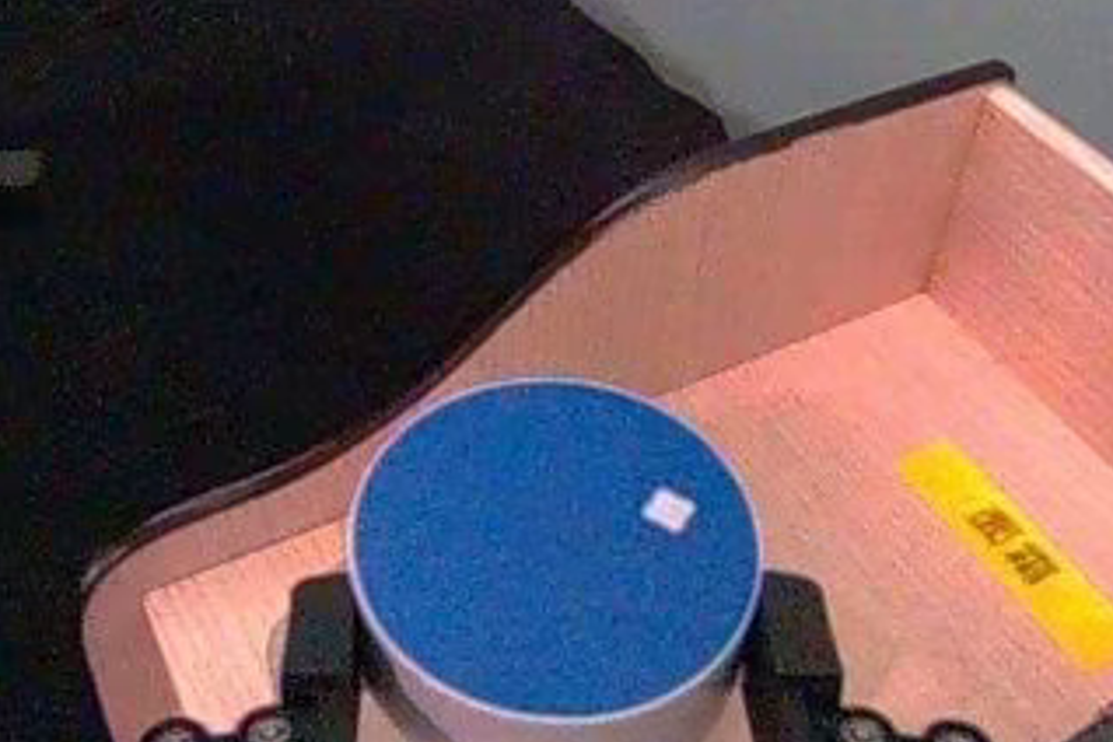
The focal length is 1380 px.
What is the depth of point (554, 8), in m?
0.534
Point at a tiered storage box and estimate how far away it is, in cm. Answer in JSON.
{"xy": [635, 306], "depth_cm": 25.0}
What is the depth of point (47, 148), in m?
0.461
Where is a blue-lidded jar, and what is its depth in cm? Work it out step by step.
Position in the image: (540, 607)
Endpoints: (397, 432), (718, 713)
Size in pixels = sqrt((718 - 397)**2 + (713 - 432)**2) = 427 px
Actual size ~ 4.7 cm
Distance = focal length * actual size / size in pixels = 1380 * 4.7 / 427 = 15.2 cm
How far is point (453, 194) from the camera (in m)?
0.448
